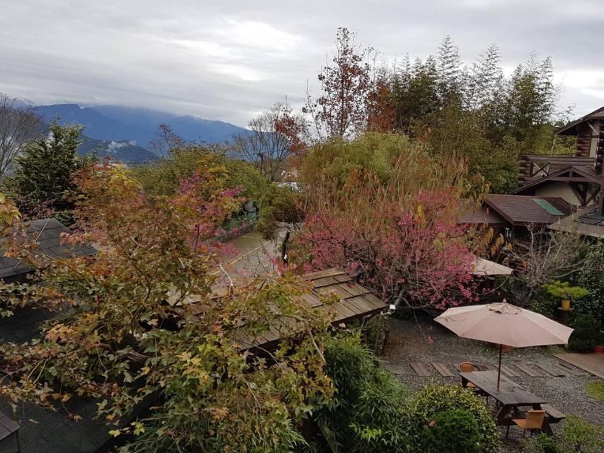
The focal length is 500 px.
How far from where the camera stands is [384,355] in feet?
41.7

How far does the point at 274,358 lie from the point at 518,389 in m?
6.61

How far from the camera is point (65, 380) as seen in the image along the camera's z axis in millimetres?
4345

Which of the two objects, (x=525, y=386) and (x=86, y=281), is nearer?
(x=86, y=281)

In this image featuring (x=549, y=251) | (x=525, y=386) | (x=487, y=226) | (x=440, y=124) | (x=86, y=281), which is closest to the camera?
(x=86, y=281)

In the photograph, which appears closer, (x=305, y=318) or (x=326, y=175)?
(x=305, y=318)

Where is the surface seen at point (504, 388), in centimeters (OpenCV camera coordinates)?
(389, 311, 937)

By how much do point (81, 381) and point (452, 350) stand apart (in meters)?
11.0

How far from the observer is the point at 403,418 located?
270 inches

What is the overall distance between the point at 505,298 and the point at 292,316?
12356mm

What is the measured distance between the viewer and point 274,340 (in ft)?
18.5

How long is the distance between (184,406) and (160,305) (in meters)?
1.01

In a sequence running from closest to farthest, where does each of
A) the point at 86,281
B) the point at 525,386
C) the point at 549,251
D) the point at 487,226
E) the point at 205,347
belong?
the point at 205,347 < the point at 86,281 < the point at 525,386 < the point at 549,251 < the point at 487,226

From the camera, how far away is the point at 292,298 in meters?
5.10

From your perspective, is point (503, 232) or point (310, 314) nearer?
point (310, 314)

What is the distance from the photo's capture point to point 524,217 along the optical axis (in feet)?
57.9

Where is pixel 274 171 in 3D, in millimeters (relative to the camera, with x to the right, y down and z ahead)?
(-1766, -3679, 34221)

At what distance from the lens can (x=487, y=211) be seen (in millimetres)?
18441

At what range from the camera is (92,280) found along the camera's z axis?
190 inches

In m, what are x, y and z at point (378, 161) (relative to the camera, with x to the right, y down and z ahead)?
(2.37, -2.00, 15.39)

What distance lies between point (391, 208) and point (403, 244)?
0.87m

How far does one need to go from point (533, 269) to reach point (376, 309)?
8.92 metres

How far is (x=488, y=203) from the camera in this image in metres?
18.5
